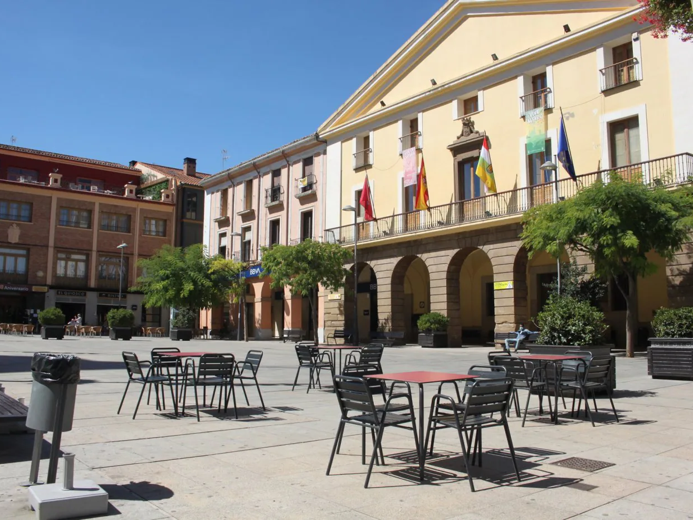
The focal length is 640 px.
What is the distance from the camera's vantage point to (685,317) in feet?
42.2

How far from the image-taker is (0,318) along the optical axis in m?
45.1

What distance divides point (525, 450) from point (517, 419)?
1.94m

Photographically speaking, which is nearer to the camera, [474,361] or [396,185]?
[474,361]

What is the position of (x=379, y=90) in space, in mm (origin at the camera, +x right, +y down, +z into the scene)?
(1682, -8597, 32311)

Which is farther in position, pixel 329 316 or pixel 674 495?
pixel 329 316

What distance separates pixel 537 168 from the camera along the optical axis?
81.3 ft

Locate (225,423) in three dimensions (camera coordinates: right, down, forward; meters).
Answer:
(-1.52, 2.06, 8.00)

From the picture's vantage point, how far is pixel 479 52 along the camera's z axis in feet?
90.1

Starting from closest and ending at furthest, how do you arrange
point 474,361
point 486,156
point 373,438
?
1. point 373,438
2. point 474,361
3. point 486,156

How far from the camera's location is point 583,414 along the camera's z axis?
8825 millimetres

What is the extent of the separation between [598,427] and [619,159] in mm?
16806

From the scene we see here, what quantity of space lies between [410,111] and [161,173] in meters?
31.7

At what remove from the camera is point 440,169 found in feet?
93.6

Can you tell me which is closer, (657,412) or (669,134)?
(657,412)

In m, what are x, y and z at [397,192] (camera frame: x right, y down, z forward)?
(2.46, -3.27, 30.67)

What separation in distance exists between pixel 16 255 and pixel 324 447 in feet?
152

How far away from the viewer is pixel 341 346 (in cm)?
1248

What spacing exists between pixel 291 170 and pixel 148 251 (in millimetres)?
20120

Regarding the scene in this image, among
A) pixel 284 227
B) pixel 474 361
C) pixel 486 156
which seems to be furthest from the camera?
pixel 284 227

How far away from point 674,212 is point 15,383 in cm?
1649

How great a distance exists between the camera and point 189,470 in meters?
5.55

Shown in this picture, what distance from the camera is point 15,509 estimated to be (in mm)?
4338
